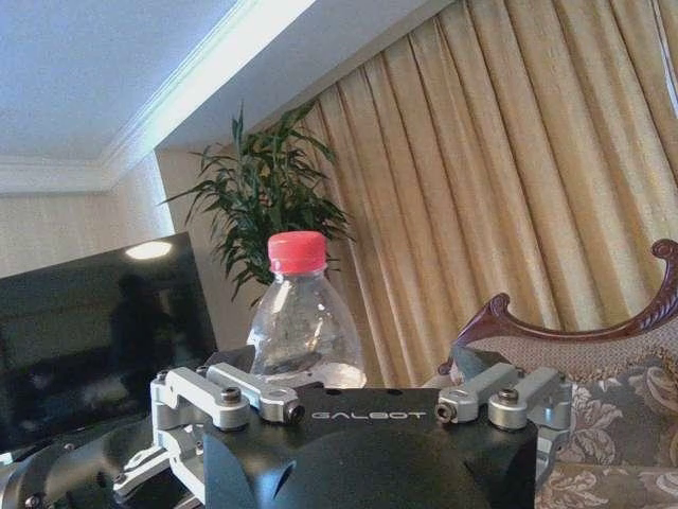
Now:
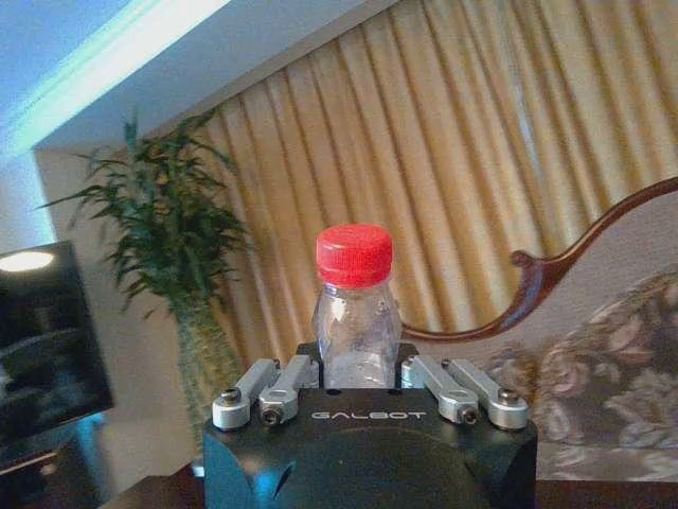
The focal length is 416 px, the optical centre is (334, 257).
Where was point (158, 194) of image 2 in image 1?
[262, 187]
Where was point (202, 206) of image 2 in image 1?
[304, 196]
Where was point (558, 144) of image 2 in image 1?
out of view
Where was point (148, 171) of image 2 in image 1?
[253, 164]
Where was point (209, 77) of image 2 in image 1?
[308, 68]
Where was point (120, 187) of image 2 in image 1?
[228, 181]
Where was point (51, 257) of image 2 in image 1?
[171, 247]
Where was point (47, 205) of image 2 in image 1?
[168, 200]
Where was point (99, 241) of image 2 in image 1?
[211, 232]
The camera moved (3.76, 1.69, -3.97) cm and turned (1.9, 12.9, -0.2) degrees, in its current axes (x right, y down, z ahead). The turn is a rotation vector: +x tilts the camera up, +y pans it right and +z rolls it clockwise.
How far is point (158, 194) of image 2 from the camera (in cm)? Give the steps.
In image 1: (262, 187)
Lens distortion: small
With the camera's turn undone = (262, 187) rotated by (-1.9, -12.9, 0.2) degrees = (161, 196)
Disparity in x = 161 - 158 = 3 px, too small to triangulate
Depth by eye ≈ 202.1 cm
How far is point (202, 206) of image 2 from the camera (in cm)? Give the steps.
In image 1: (304, 196)
Lens distortion: small
With the camera's turn undone = (304, 196) rotated by (-1.9, -12.9, 0.2) degrees = (207, 208)
Disparity in x = 207 - 202 = 5 px, too small to triangulate
Depth by eye ≈ 214.9 cm
